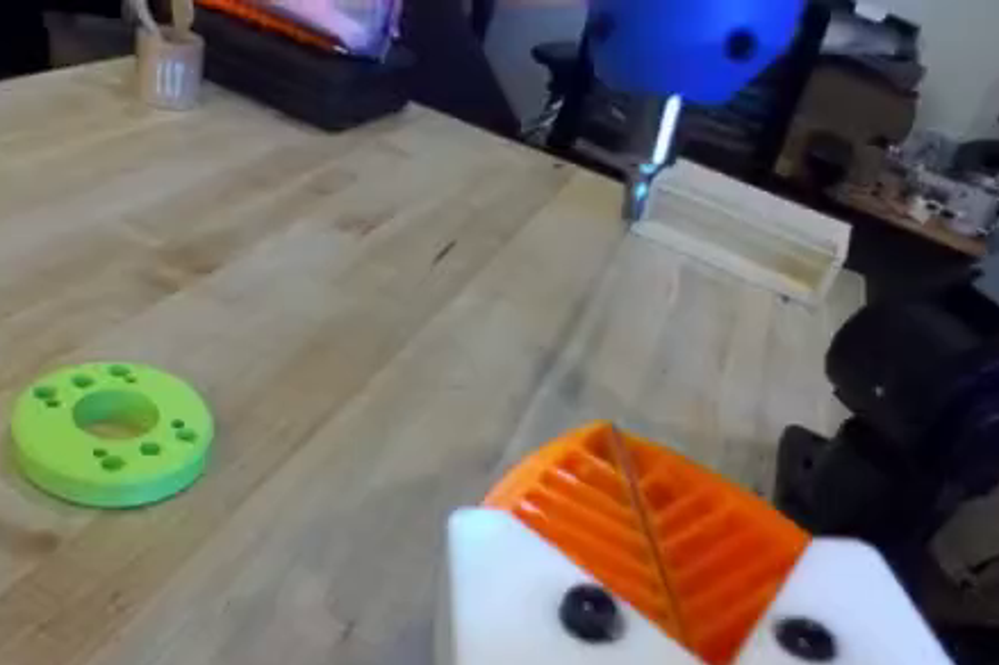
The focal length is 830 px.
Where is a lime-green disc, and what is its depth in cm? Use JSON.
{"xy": [110, 420], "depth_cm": 40.2}
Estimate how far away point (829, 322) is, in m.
0.74
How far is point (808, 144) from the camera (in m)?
1.61
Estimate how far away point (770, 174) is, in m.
1.61
